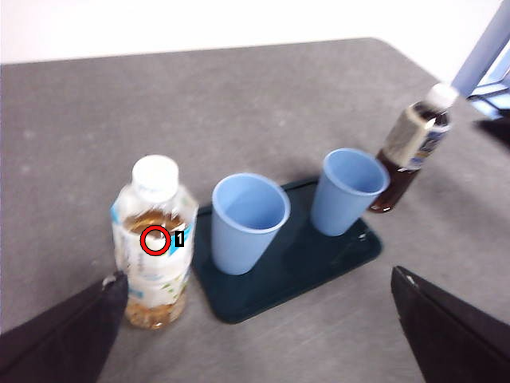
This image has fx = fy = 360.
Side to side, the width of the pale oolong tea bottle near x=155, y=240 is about 6 cm.
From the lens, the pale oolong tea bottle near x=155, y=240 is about 27 cm away.
